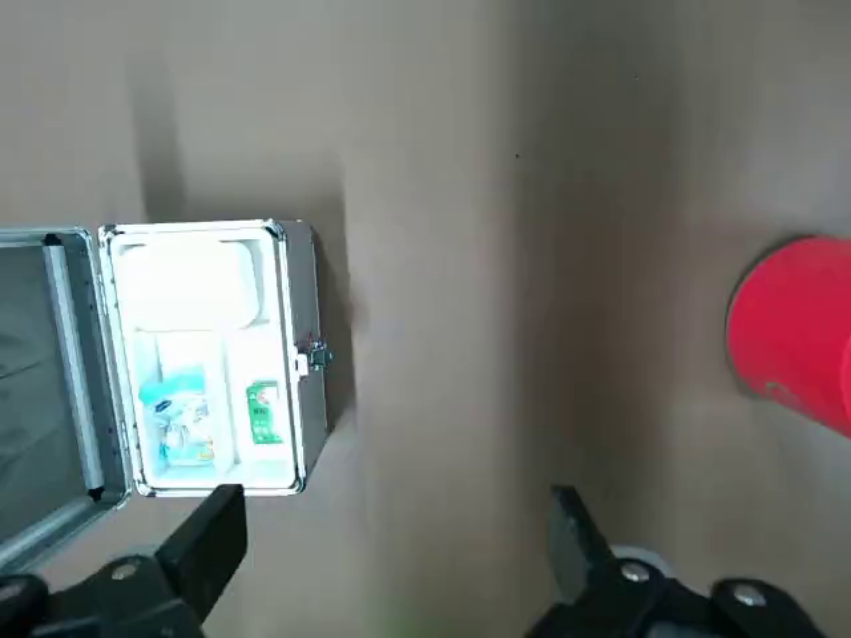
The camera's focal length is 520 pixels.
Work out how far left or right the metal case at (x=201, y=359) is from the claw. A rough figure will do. Left by 21 centimetres
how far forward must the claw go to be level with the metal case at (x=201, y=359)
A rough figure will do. Roughly 33 centimetres
